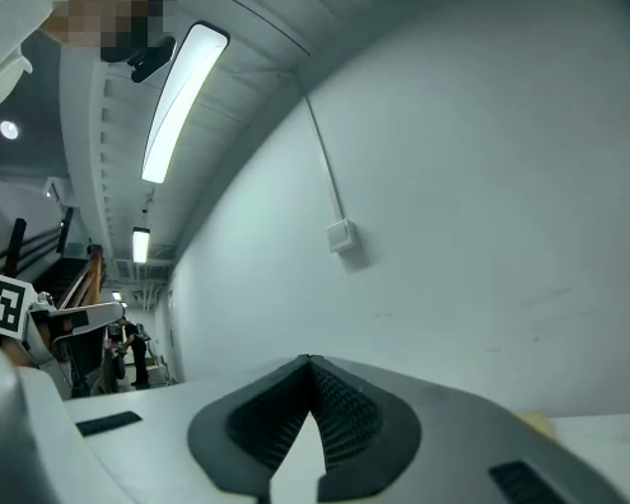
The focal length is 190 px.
The spot at (x=304, y=93): how much farther than the spot at (x=456, y=337)?
about 0.526 m
Are the camera and the spot at (x=432, y=363) more than 0.2 m apart? Yes or no?
yes
Along the camera's optical axis, how much farther is the spot at (x=363, y=351) than the spot at (x=453, y=199)?
about 0.115 m
0.8 m — is the spot at (x=252, y=238) closer than that to the camera? Yes or no?
no
Distance of the spot at (x=377, y=195) from the lens?
about 0.585 m
Using depth, how far is the spot at (x=453, y=199) from the spot at (x=432, y=363)?
about 0.431 m
The spot at (x=363, y=351) is how far from the spot at (x=377, y=195)?
about 0.496 m
